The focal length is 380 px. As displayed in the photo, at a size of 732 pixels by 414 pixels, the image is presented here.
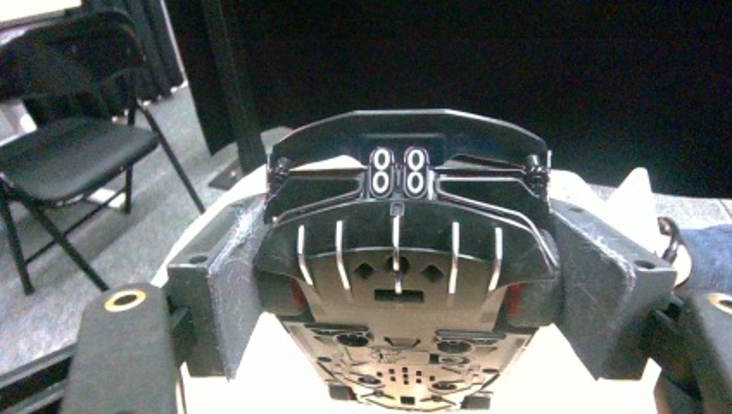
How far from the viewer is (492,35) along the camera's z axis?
3.586 ft

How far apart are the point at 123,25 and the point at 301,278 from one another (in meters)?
1.07

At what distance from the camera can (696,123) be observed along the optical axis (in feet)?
3.51

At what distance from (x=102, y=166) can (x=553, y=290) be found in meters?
1.15

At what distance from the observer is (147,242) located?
1.34 m

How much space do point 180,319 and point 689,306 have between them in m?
0.09

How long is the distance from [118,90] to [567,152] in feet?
7.02

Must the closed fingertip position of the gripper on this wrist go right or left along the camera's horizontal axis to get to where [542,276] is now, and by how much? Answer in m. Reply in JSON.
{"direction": "right", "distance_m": 0.027}

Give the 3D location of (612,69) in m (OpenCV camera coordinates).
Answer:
(0.696, -0.390, 1.053)

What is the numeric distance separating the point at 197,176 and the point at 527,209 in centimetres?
170.1

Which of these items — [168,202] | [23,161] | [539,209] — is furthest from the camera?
[168,202]

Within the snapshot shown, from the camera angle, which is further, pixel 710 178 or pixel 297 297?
pixel 710 178

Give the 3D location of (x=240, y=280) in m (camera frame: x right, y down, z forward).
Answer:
(-0.027, 0.016, 0.081)

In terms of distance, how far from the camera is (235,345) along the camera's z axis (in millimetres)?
79

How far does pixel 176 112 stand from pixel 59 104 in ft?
1.70

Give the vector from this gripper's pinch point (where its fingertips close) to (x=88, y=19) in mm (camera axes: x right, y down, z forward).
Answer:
(-618, -419, 702)

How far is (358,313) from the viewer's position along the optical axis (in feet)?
0.29

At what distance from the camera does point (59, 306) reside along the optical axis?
116.9cm

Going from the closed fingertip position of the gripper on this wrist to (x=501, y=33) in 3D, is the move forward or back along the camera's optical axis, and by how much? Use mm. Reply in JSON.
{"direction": "forward", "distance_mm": 968}

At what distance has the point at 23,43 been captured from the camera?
2.430 ft

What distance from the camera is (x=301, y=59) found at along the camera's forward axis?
1338 mm

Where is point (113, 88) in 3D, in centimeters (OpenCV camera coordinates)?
(-131.0, -61.4, 192.3)

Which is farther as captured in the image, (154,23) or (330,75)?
(154,23)

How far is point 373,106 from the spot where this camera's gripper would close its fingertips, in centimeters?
130.0

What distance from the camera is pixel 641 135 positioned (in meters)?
1.13

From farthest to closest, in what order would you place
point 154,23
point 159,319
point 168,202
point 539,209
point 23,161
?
point 154,23, point 168,202, point 23,161, point 539,209, point 159,319

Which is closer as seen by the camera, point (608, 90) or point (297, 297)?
point (297, 297)
